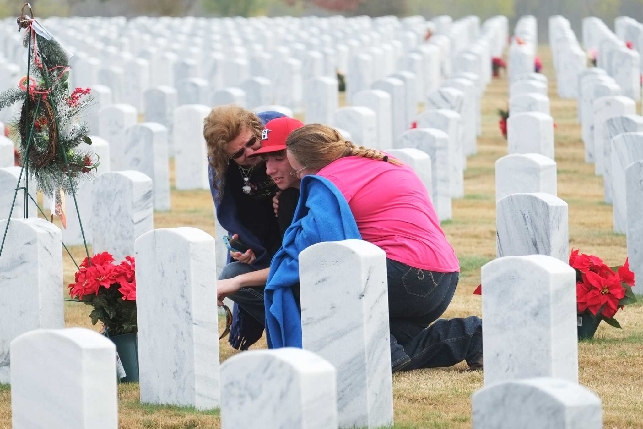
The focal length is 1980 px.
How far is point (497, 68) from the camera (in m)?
36.844
